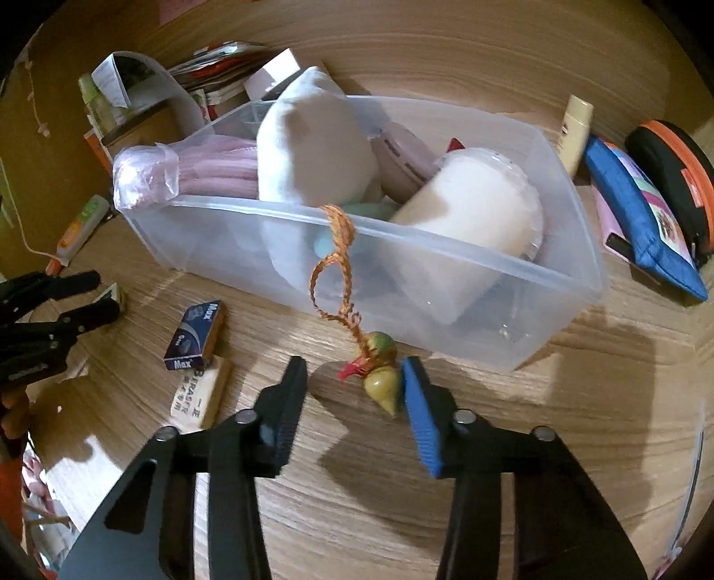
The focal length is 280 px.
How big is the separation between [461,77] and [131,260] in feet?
1.27

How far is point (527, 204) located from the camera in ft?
0.31

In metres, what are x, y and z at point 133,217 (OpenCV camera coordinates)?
(-0.144, -0.052, 0.133)

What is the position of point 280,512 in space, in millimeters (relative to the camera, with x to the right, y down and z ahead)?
(-32, 93, 90)

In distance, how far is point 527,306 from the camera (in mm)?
78

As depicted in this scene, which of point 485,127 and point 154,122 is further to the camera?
point 154,122

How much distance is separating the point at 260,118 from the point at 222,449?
0.879 ft

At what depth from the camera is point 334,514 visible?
8.9 cm

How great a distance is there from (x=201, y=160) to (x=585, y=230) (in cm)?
16.3

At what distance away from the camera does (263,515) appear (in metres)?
0.09

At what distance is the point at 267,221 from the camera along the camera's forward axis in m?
0.09

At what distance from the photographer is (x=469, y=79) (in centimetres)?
20.9

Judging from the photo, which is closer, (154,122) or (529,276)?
(529,276)

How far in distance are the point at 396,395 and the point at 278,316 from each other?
0.258ft

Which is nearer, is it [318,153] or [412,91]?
[318,153]

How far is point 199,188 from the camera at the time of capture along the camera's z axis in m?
0.10

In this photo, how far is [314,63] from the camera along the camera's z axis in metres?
0.22

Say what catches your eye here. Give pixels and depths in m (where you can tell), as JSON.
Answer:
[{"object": "orange-rimmed case", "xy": [674, 174]}, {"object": "clear plastic bin", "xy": [469, 277]}, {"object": "eraser", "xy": [201, 393], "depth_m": 0.115}, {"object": "small gourd charm", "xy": [379, 375], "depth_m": 0.109}, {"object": "blue pouch", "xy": [643, 219]}, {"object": "orange braided cord", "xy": [337, 263]}]
